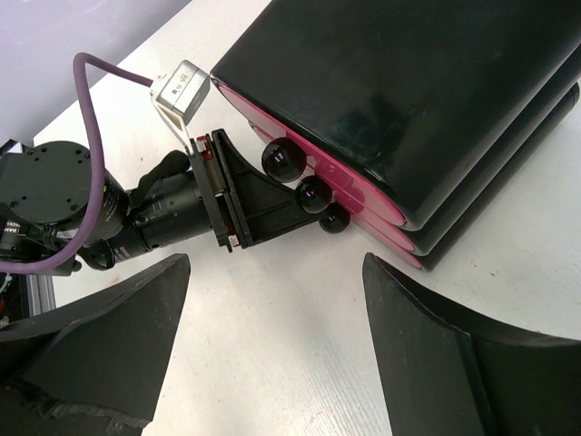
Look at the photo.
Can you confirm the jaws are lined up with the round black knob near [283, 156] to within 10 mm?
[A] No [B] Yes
[A] No

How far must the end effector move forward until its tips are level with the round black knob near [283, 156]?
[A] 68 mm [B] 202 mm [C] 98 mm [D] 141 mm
[C] 98 mm

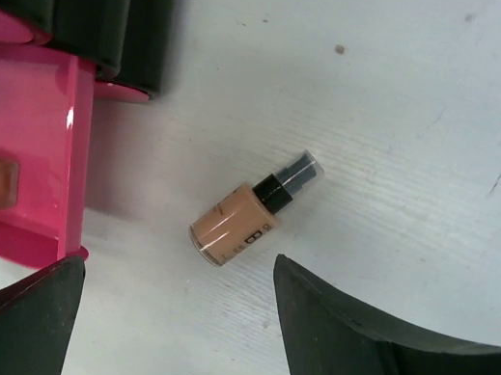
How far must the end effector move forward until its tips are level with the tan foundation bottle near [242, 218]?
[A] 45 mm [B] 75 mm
[B] 75 mm

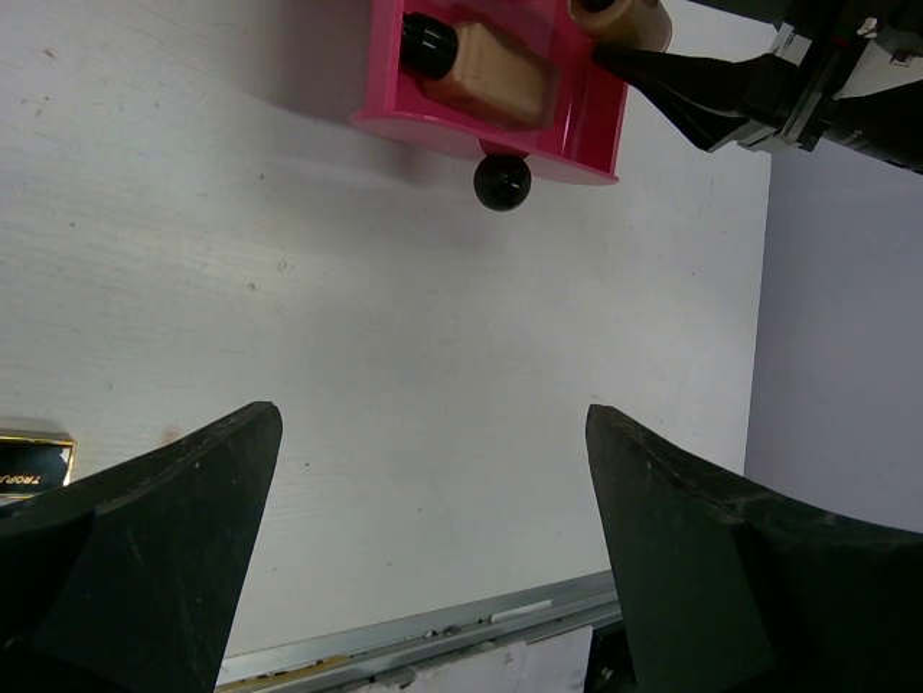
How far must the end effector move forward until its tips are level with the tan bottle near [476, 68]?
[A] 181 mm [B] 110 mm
[A] 181 mm

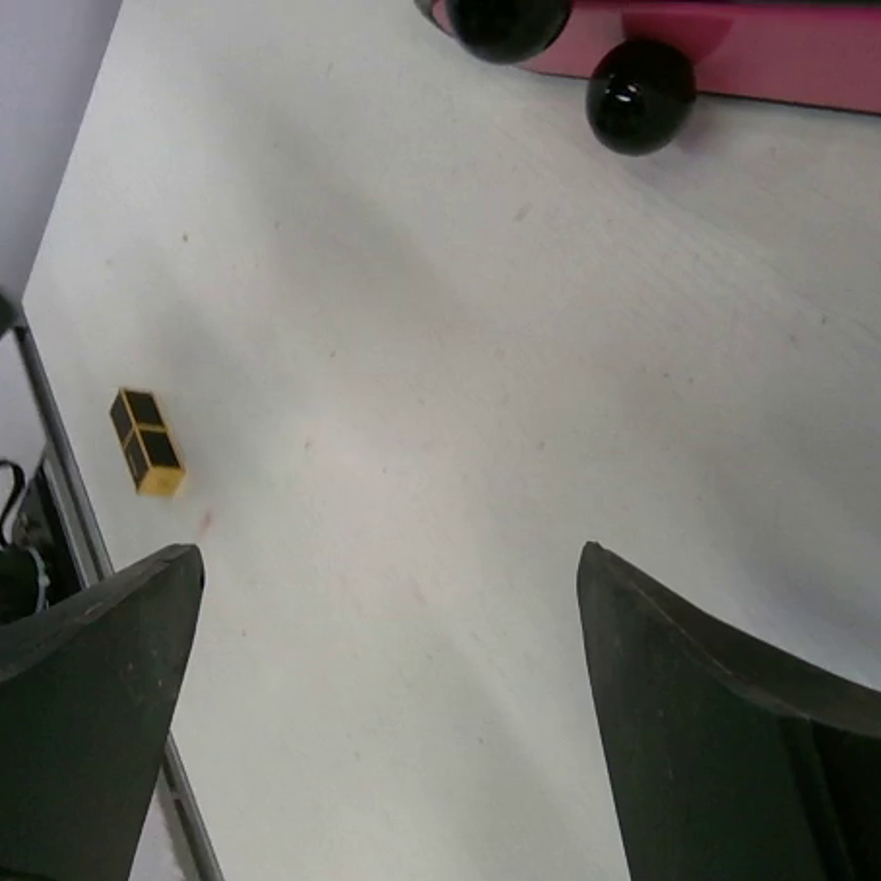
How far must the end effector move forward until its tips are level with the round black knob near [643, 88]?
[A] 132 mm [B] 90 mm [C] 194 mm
[A] 132 mm

